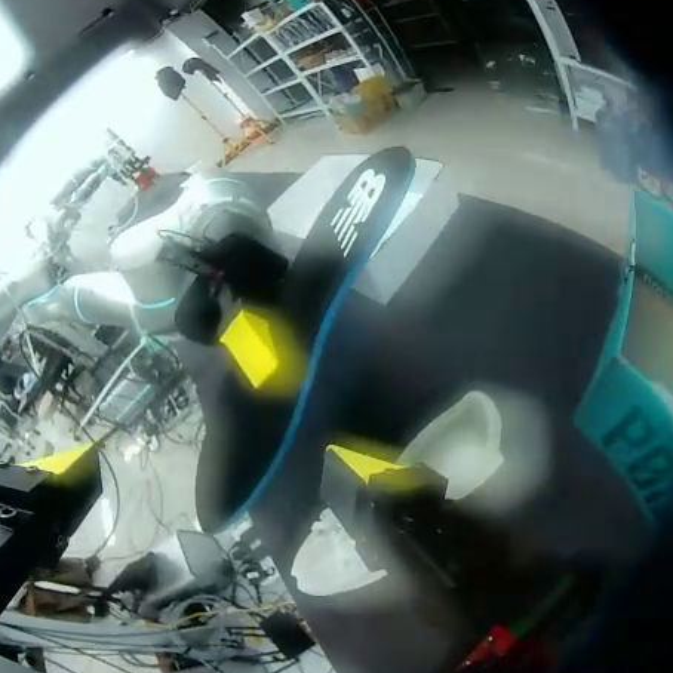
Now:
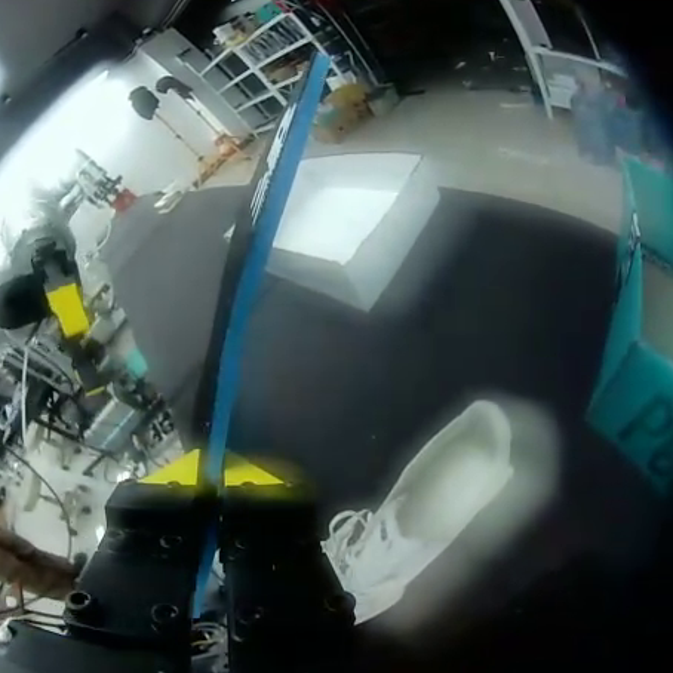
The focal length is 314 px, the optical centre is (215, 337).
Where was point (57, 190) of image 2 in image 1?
[86, 168]
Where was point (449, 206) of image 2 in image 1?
[467, 213]
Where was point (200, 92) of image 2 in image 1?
[227, 75]
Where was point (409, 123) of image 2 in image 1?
[436, 120]
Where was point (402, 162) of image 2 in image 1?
[425, 167]
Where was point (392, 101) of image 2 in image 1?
[419, 96]
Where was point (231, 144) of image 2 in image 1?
[257, 128]
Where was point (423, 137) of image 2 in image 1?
[448, 135]
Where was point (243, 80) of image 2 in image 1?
[271, 65]
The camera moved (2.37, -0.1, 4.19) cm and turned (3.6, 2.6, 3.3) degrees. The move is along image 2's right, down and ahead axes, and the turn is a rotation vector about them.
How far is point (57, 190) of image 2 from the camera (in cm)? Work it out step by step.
Same point in image 1: (86, 168)
Lens distortion: too large to triangulate
Estimated depth ~ 130.0 cm
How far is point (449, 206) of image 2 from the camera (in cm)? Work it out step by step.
Same point in image 1: (467, 213)
Lens distortion: too large to triangulate
Estimated depth ~ 40.1 cm
